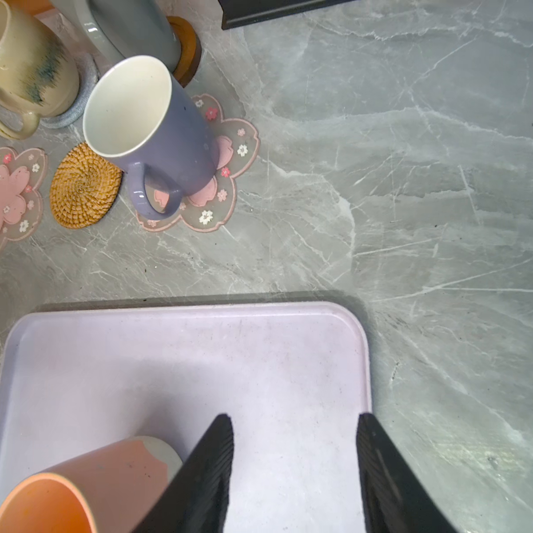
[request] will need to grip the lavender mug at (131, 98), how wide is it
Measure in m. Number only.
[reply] 0.08
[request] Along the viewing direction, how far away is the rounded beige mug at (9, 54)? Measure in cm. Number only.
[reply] 31
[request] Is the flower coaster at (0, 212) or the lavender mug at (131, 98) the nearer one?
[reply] lavender mug
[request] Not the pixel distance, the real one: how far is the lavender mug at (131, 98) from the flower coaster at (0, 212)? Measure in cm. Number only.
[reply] 27
